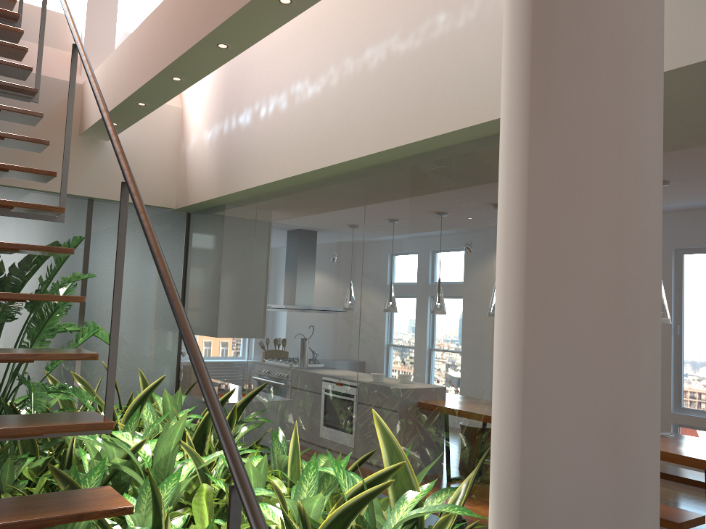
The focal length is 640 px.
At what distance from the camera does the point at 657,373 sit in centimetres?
124

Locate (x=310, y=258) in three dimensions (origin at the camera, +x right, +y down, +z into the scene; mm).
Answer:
(-247, -36, 3713)

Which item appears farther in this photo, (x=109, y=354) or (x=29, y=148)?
(x=29, y=148)

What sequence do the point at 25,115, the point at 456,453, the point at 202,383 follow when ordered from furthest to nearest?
the point at 25,115 > the point at 456,453 > the point at 202,383

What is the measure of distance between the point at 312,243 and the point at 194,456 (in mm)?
1386

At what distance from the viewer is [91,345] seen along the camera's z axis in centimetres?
478

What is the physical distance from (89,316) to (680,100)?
13.5ft

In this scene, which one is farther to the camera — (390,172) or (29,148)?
(390,172)

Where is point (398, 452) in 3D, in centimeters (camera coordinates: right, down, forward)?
(16, 66, 225)

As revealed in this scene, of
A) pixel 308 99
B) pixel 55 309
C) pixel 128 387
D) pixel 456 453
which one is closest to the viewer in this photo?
pixel 456 453

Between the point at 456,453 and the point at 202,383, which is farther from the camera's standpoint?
the point at 456,453

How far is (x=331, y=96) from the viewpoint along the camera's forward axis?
11.1ft

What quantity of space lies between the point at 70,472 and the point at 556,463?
1784 millimetres

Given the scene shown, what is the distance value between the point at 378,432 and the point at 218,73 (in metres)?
3.25

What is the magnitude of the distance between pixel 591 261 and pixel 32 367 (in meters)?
4.36

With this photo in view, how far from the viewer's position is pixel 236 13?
8.64ft

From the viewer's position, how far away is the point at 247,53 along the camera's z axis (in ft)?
14.0

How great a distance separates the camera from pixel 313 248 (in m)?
3.69

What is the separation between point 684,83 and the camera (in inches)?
79.4

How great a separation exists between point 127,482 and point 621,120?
251cm

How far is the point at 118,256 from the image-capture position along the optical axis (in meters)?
1.82

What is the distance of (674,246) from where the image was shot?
6670mm

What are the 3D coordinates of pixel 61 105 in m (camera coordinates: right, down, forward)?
(-2.10, -1.15, 4.63)
